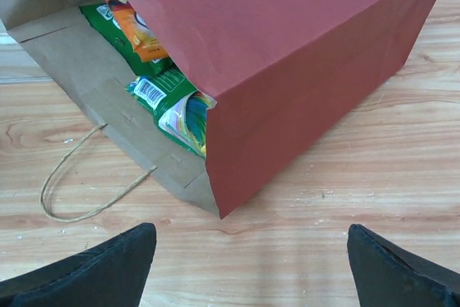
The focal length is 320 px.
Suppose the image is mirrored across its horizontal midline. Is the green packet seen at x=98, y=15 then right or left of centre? left
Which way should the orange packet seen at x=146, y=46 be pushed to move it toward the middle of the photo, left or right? right
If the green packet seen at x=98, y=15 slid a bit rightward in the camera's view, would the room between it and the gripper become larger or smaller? smaller
